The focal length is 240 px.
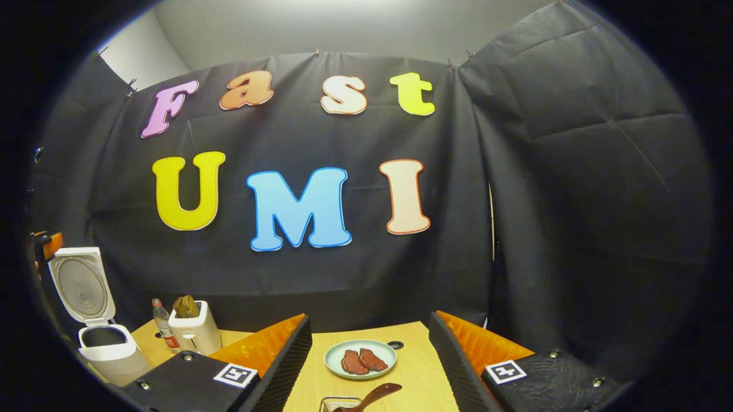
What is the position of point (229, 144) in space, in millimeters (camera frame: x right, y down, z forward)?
(-518, -271, 744)

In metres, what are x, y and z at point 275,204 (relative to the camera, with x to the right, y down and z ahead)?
(-0.311, -0.008, 0.753)

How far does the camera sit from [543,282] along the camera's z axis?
56.0 cm

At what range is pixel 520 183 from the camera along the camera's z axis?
721 millimetres

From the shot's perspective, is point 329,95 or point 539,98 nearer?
point 539,98

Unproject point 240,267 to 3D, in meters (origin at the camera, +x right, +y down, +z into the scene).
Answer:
(-0.441, 0.234, 0.697)

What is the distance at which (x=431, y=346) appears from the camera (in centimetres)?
54.5

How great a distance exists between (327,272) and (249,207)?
373 millimetres

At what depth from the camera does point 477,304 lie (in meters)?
0.784

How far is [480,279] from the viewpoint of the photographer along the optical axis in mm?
801

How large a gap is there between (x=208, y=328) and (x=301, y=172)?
0.662 metres

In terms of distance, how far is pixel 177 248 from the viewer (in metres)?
0.648

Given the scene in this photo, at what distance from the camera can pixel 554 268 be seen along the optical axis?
539mm

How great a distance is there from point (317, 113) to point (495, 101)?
775 millimetres

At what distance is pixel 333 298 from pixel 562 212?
838 millimetres

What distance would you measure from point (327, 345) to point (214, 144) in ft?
3.002

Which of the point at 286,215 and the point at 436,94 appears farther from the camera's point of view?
the point at 436,94

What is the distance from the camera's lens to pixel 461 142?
0.898 metres

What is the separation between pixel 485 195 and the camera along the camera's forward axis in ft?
2.853

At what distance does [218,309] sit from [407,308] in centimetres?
71.8
